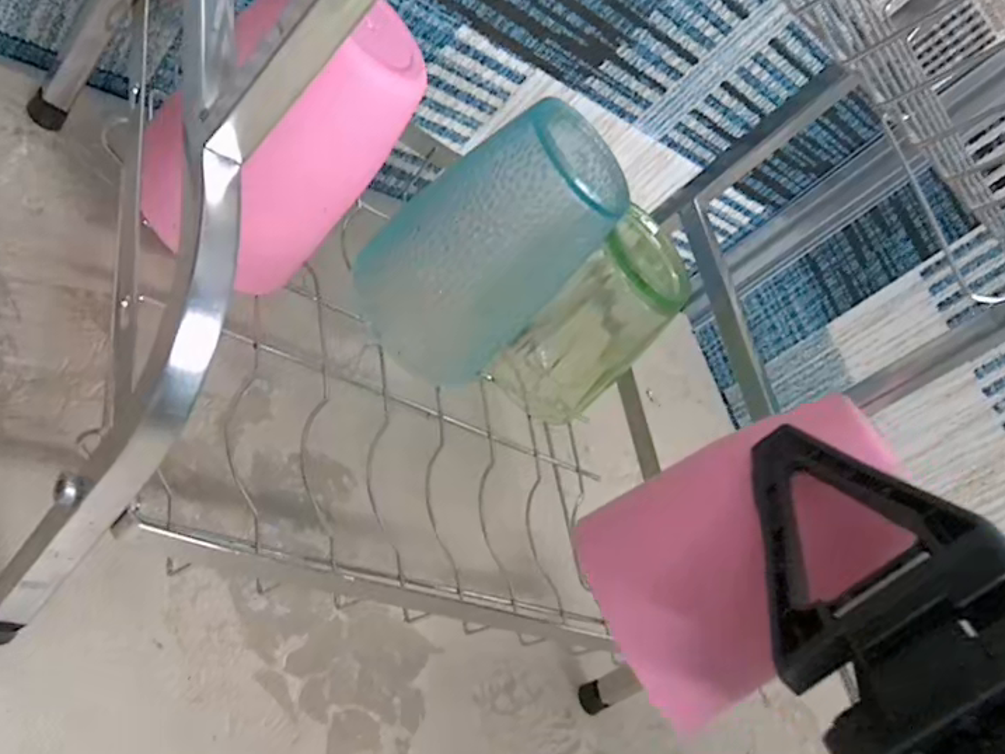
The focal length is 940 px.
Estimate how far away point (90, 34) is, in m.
0.391
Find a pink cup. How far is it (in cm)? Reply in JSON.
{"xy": [316, 164], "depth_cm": 34.3}
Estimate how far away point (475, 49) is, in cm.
56.2
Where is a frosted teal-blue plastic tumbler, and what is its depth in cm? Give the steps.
Position in the image: (502, 229)
Endpoints: (385, 349), (593, 130)
Apparent size = √((593 - 385)² + (349 - 130)²) = 302 px
Real size ≈ 12.8 cm
Distance = focal length × real size / apparent size = 940 × 12.8 / 302 = 39.8 cm
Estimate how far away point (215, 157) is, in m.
0.252
